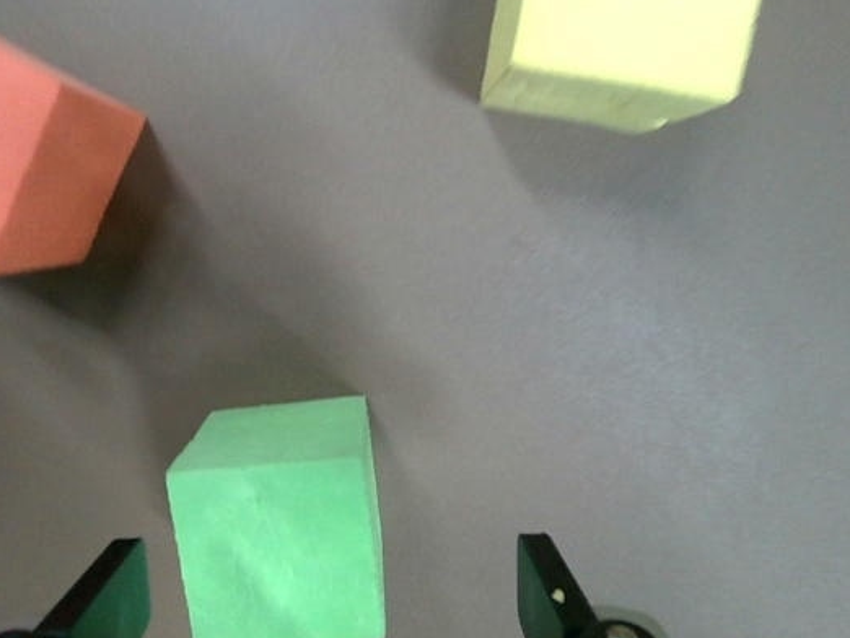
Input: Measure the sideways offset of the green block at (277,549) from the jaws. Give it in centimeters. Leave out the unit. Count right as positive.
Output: -1.8
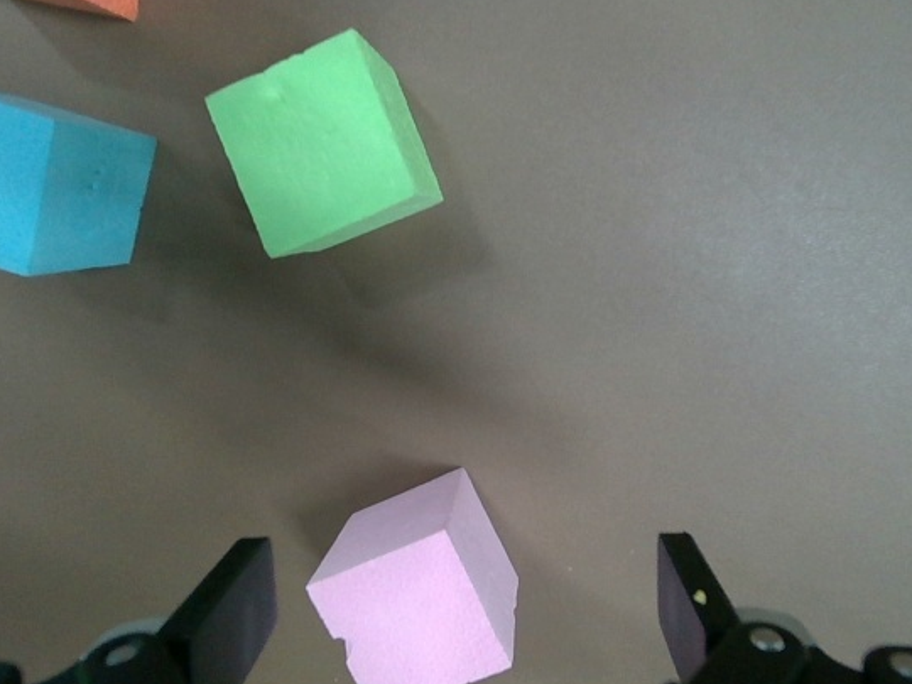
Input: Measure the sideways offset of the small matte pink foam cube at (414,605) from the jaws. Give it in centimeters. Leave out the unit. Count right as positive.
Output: -2.4
